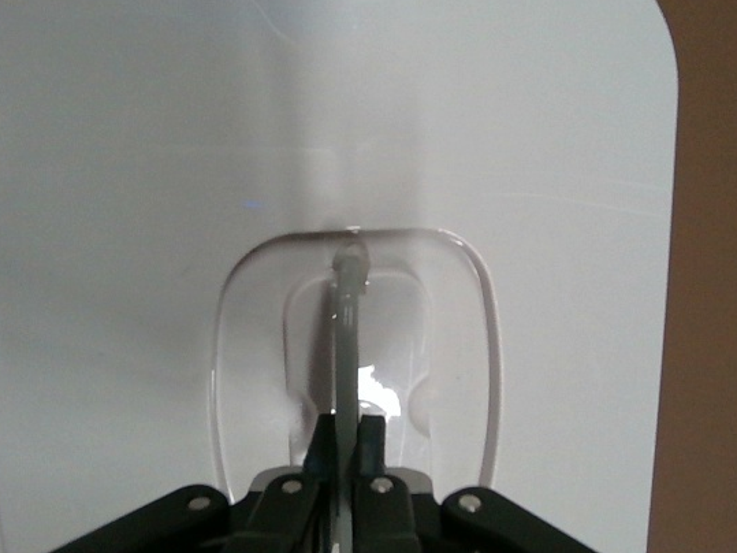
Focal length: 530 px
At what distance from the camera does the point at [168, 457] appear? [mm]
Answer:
191
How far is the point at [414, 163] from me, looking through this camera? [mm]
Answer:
189
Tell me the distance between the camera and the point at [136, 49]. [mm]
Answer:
164
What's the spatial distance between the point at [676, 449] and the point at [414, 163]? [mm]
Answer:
345
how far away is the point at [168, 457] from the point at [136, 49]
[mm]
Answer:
137
